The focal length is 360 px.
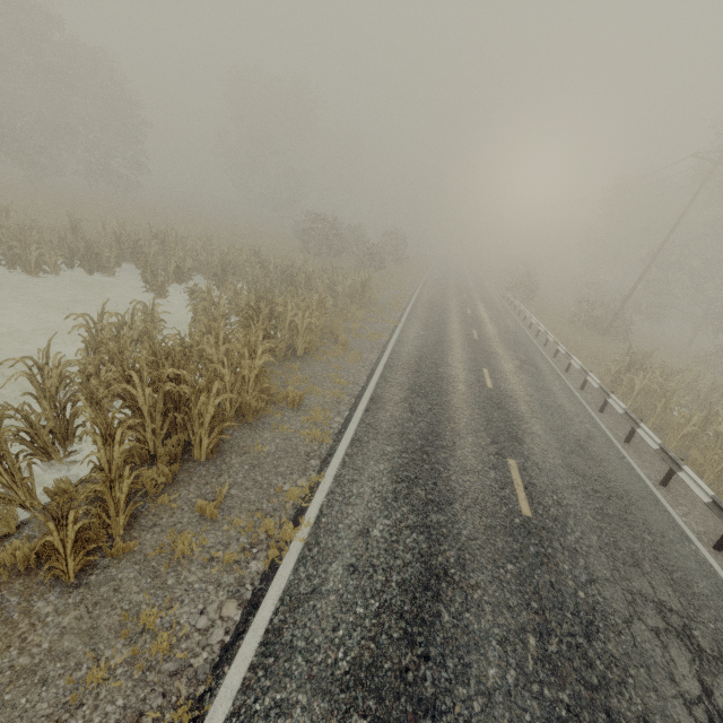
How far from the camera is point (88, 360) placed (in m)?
7.23

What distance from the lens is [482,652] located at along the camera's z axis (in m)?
4.23

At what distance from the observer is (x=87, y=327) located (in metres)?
8.66

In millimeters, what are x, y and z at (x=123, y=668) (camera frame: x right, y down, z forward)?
(-2363, 3047, 3592)

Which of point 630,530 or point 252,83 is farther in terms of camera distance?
point 252,83

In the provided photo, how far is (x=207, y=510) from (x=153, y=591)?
1139 millimetres

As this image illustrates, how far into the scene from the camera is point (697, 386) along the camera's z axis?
16219 mm

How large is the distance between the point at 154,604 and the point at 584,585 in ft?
19.4

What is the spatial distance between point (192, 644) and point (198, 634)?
0.10 m

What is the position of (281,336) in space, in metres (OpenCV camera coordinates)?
(-2.56, -0.82, 11.64)

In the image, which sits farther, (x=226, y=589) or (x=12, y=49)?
(x=12, y=49)

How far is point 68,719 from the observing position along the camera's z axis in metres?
3.19

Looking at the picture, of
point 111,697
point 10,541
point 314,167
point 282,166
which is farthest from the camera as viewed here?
point 314,167

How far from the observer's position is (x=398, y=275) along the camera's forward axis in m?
32.2

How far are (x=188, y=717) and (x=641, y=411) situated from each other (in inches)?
621

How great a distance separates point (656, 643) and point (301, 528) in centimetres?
504

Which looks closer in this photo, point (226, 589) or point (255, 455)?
point (226, 589)

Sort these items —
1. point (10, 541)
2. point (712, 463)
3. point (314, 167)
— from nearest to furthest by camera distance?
1. point (10, 541)
2. point (712, 463)
3. point (314, 167)

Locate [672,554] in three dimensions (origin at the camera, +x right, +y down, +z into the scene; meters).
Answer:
(5.71, 3.53, 6.63)

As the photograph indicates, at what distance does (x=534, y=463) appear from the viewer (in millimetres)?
8258

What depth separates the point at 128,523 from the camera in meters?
5.00
